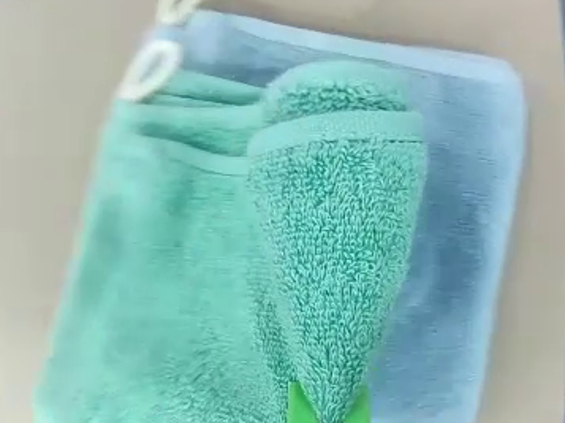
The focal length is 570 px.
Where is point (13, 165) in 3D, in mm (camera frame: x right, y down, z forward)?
(-153, -29, 302)

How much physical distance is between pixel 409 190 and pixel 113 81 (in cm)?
20.1

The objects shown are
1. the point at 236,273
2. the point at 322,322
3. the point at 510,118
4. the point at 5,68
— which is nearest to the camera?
the point at 322,322

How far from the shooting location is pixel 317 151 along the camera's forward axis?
5.09 inches

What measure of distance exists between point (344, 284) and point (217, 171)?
0.429 ft

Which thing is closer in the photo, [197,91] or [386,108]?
[386,108]

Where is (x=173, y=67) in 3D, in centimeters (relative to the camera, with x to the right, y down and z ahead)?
(-4.9, -6.5, 25.1)

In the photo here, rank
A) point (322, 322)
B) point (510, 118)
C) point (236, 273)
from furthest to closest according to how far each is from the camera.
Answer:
1. point (236, 273)
2. point (510, 118)
3. point (322, 322)

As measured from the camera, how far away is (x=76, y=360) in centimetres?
27.4

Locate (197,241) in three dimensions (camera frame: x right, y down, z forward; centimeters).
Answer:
(-3.8, 1.3, 25.1)

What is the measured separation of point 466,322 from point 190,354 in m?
0.123

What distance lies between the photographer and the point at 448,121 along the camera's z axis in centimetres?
23.1

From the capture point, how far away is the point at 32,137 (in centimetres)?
29.8

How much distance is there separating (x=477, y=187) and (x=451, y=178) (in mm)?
11

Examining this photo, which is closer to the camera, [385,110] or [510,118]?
[385,110]

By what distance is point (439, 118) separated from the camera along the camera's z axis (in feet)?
0.759

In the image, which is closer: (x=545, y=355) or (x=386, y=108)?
(x=386, y=108)

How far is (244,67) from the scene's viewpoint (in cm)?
24.9

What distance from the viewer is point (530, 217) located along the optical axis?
0.246 m

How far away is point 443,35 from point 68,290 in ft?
0.717

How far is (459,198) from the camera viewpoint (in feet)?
0.760

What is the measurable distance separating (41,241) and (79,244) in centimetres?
4.8

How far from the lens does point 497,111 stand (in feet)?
0.740
